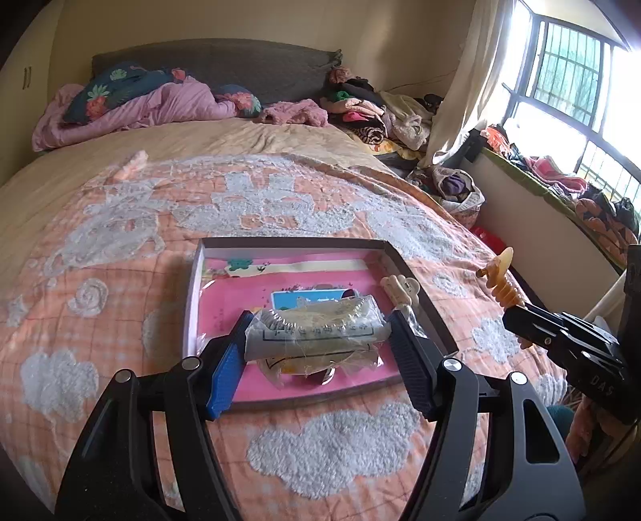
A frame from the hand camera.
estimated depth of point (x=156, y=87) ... 900 mm
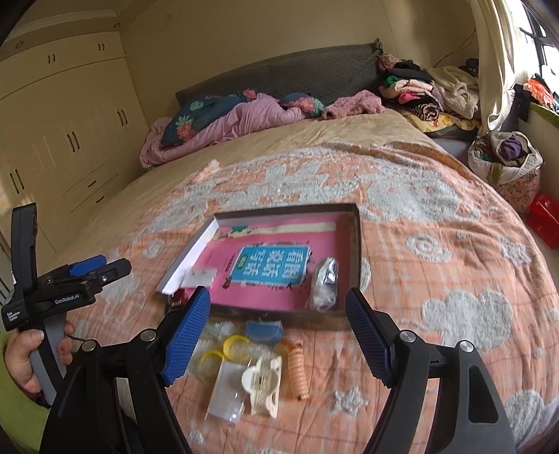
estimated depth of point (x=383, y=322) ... 82 mm
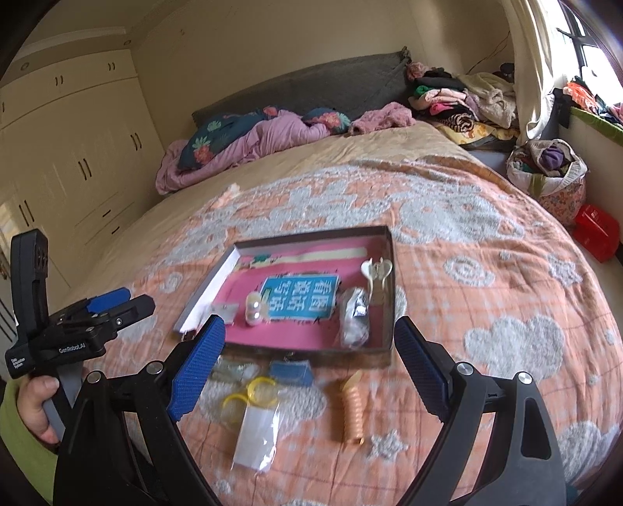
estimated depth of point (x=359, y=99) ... 1626 mm
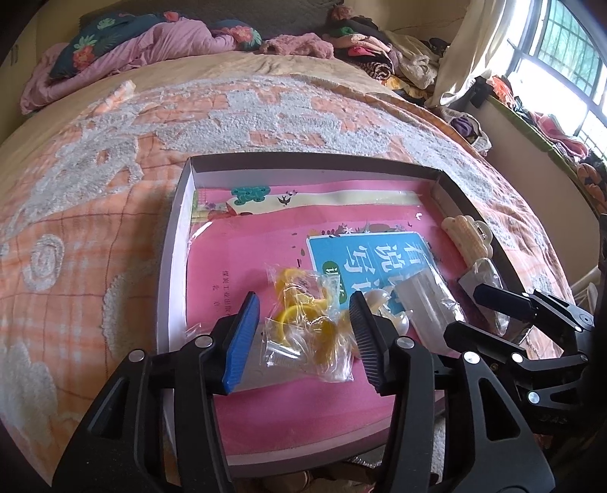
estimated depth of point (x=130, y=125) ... 273 mm
